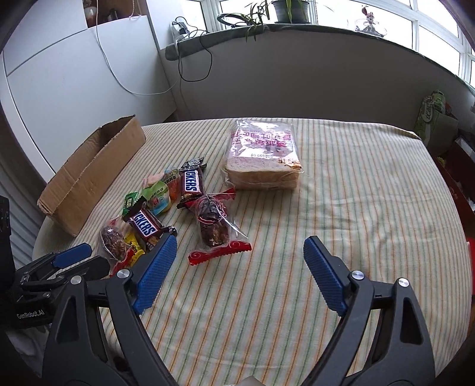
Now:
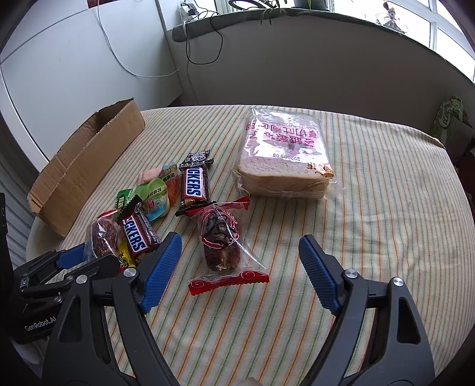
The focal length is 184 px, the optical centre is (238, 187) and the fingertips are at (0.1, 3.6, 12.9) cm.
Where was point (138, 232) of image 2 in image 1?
[148, 221]
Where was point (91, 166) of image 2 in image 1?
[100, 173]
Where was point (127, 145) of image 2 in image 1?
[131, 156]
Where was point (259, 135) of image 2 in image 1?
[241, 141]
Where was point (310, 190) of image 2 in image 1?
[282, 180]
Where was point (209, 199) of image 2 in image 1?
[204, 194]
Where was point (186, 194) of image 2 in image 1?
[185, 190]
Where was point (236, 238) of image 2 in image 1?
[224, 216]
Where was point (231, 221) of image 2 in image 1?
[220, 205]
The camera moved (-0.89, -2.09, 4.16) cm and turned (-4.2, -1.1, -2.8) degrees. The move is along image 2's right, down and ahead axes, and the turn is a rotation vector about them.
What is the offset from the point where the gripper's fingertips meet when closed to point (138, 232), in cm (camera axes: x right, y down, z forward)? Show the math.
In image 1: (148, 221)
Lens distortion: too large to triangulate
Estimated depth: about 14.3 cm
Right of the camera: about -8.9 cm
Down from the camera: about 3.9 cm
Offset = (right, down, depth) - fingertips = (-8.9, 3.9, 14.3) - (0.1, 3.6, 12.9) = (-9.0, 0.3, 1.4) cm
Would closing now pinch that exact spot? no
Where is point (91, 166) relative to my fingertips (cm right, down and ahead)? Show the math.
In image 1: (100, 173)
Lens distortion: too large to triangulate
Estimated depth: about 20.4 cm
Right of the camera: about -21.7 cm
Down from the camera: about -3.2 cm
Offset = (right, down, depth) - fingertips = (-21.7, -3.2, 20.4) - (0.1, 3.6, 12.9) = (-21.8, -6.8, 7.5) cm
Would closing now pinch that exact spot? no
